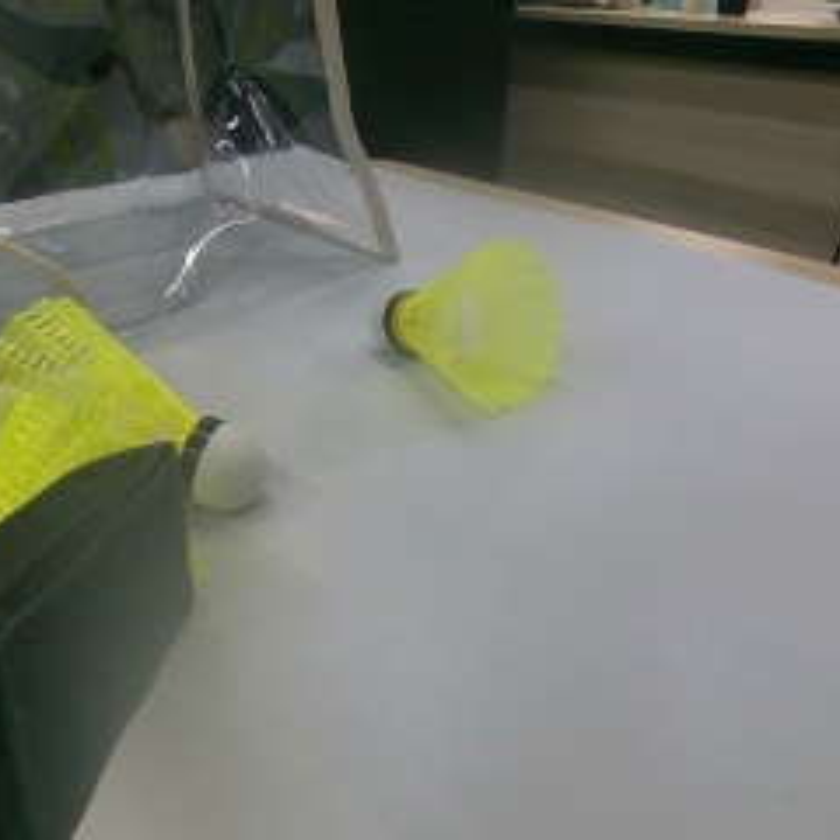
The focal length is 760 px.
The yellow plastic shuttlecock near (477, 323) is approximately 58 millimetres in width.
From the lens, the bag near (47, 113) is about 307 millimetres away.
